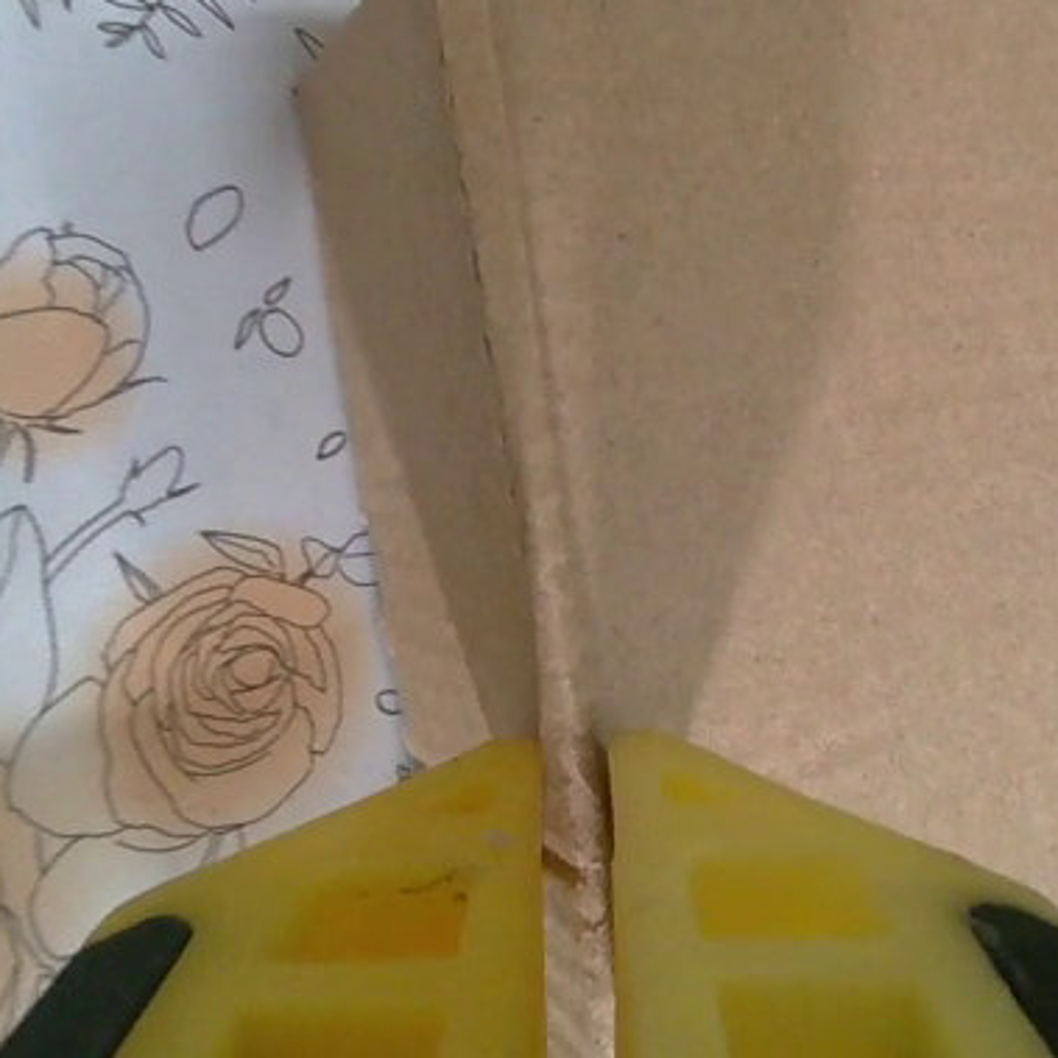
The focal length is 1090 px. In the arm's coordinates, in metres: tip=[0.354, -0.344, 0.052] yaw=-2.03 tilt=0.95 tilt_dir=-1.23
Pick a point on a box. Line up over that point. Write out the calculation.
Box: pixel (883, 339)
Going straight down, the gripper lands at: (352, 754)
Error right in the picture ≈ 0.033 m
Error up in the picture ≈ 0.042 m
Picture right, in the arm's axes = (cos(yaw), sin(yaw)) = (cos(-2.03), sin(-2.03)) = (-0.443, -0.896)
Picture up, in the arm's axes = (-sin(yaw), cos(yaw)) = (0.896, -0.443)
Move = error right × picture right + error up × picture up = 0.033 × (-0.443, -0.896) + 0.042 × (0.896, -0.443) = (0.023, -0.048) m
Goal = tip + move = (0.354, -0.344) + (0.023, -0.048) = (0.377, -0.392) m
Length of the move = √(0.023² + (-0.048)²) = 0.053 m
Lined up to begin with (within 0.02 m)? 0.053 ≥ 0.02, so no
